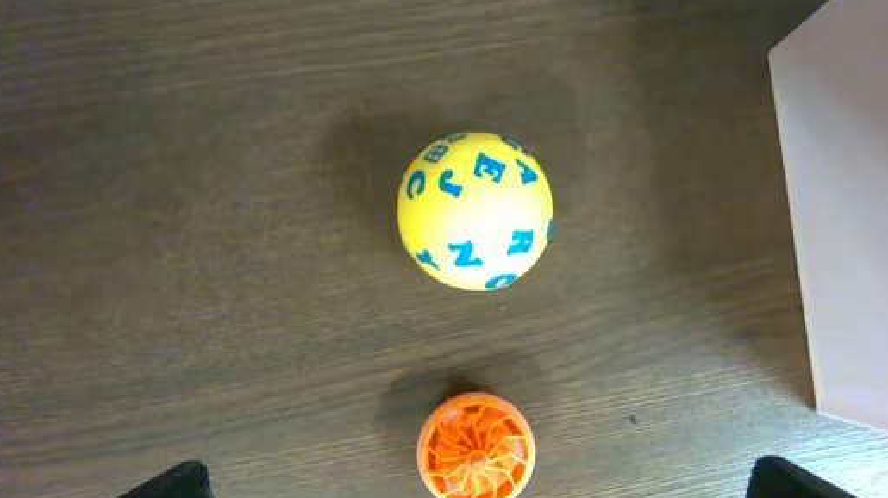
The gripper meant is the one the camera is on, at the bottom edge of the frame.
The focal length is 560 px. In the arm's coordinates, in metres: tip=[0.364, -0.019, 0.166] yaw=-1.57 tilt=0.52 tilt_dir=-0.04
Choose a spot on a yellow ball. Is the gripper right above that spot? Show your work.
Yellow ball: pixel (475, 202)
Spot straight below the gripper: (476, 391)
Offset right in the picture ≈ -0.002 m
Offset up in the picture ≈ 0.075 m
Picture right, in the arm's axes = (cos(yaw), sin(yaw)) = (cos(-1.57), sin(-1.57)) = (0.001, -1.000)
Picture up, in the arm's axes = (-sin(yaw), cos(yaw)) = (1.000, 0.001)
Move = offset right * picture right + offset up * picture up = -0.002 * (0.001, -1.000) + 0.075 * (1.000, 0.001) = (0.075, 0.002) m
Goal = tip + move = (0.364, -0.019) + (0.075, 0.002) = (0.439, -0.017) m
Distance to move = sqrt(0.075^2 + 0.002^2) = 0.075 m
Lined up (within 0.02 m)? 0.075 >= 0.02, so no
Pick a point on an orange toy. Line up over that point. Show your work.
Orange toy: pixel (475, 452)
Spot straight below the gripper: (476, 391)
Offset right in the picture ≈ 0.000 m
Offset up in the picture ≈ -0.025 m
Picture right, in the arm's axes = (cos(yaw), sin(yaw)) = (cos(-1.57), sin(-1.57)) = (0.001, -1.000)
Picture up, in the arm's axes = (-sin(yaw), cos(yaw)) = (1.000, 0.001)
Move = offset right * picture right + offset up * picture up = 0.000 * (0.001, -1.000) + (-0.025) * (1.000, 0.001) = (-0.025, 0.000) m
Goal = tip + move = (0.364, -0.019) + (-0.025, 0.000) = (0.339, -0.019) m
Distance to move = sqrt((-0.025)^2 + 0.000^2) = 0.025 m
Lined up before moving (within 0.02 m)? 0.025 >= 0.02, so no
